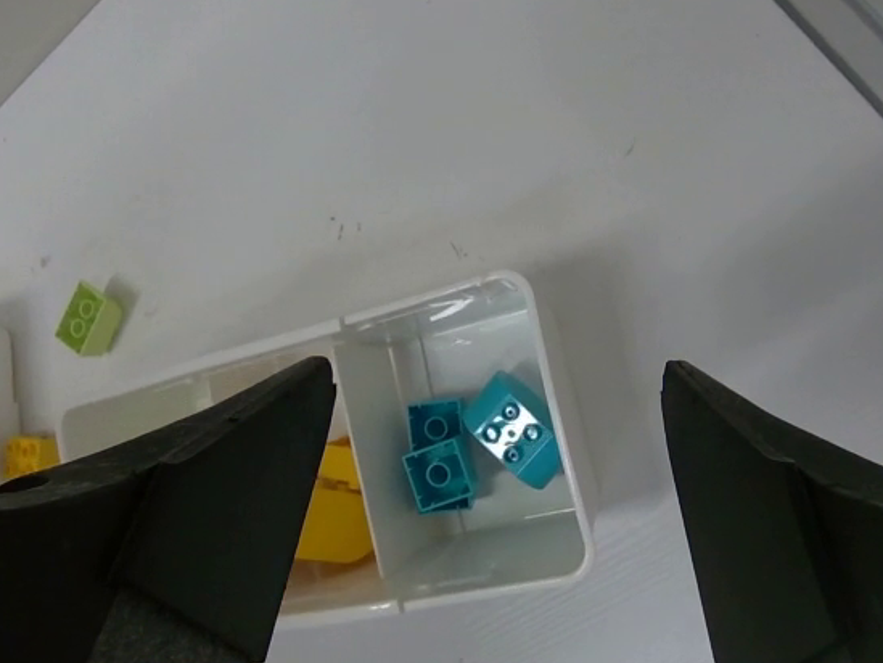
Operator: How wide is the lime green lego, so I know how far to open the claw? Tell me briefly.
Robot: Probably around 4.0cm.
Operator: What's the distance from my viewpoint to the lime green lego? Answer in a sentence.
Robot: I'd say 46.2cm.
